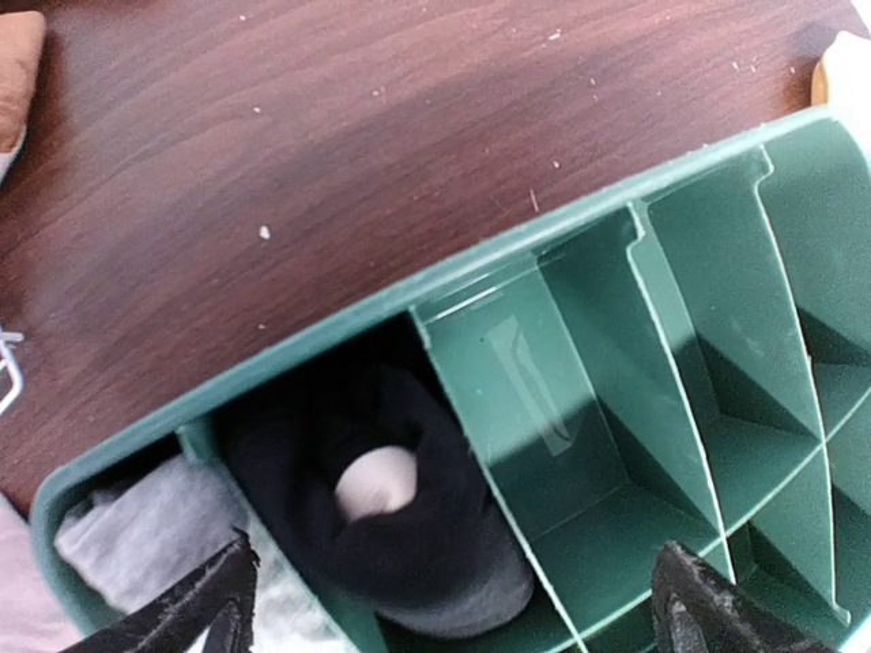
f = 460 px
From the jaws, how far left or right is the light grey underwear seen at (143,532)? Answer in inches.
3.1 left
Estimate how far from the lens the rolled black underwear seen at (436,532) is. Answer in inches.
4.2
